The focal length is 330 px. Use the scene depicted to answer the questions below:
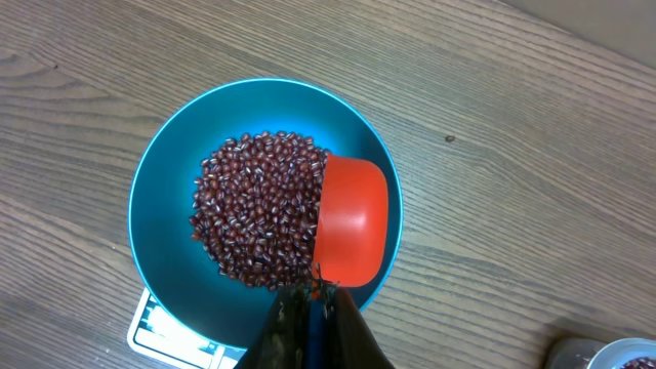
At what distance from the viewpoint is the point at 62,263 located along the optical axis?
287mm

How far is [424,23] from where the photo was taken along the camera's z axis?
0.332 m

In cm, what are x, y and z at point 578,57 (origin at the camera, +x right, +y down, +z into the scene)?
(25.9, -12.8, 33.7)

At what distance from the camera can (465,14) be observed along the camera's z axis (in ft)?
1.100

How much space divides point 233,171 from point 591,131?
13.70 inches

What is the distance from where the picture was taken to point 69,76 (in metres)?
0.305

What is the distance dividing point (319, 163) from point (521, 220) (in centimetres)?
20.7

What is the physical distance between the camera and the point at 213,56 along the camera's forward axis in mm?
316

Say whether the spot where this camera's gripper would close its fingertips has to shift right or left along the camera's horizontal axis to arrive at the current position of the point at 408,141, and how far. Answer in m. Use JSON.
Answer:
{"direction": "right", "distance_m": 0.080}

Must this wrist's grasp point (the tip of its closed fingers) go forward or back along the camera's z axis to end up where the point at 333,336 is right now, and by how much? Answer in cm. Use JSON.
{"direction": "back", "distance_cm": 2.5}

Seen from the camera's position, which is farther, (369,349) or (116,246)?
(116,246)

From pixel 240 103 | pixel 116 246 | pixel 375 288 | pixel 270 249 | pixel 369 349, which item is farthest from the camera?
pixel 116 246

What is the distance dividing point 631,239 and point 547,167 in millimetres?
106

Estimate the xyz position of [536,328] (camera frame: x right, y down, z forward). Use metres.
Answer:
(0.196, 0.135, 0.306)

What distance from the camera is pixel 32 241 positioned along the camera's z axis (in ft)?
0.944

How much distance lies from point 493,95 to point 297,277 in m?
0.256

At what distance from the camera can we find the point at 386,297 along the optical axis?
0.301 m

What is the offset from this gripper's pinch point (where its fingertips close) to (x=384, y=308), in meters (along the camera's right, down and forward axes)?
(0.054, 0.078, 0.205)

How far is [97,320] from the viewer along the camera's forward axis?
28.4 centimetres

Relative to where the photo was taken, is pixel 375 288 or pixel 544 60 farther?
pixel 544 60

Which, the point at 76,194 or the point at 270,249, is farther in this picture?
the point at 76,194

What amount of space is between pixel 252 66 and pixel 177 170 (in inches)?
5.39

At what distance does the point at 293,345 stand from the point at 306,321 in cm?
1.2

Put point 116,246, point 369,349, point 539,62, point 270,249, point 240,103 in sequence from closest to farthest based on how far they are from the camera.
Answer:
point 369,349
point 240,103
point 270,249
point 116,246
point 539,62

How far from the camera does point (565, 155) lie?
1.067 feet

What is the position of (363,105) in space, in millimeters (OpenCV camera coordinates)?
(37, -75, 319)

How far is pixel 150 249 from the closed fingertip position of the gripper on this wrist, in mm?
155
